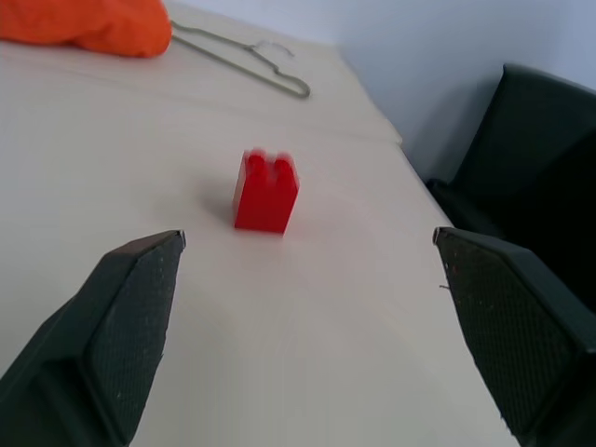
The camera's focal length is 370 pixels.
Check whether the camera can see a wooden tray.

No.

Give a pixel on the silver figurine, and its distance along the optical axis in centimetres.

Silver figurine not found.

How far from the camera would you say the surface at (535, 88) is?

Around 78 cm.

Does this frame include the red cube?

Yes.

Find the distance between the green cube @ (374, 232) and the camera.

Not visible.

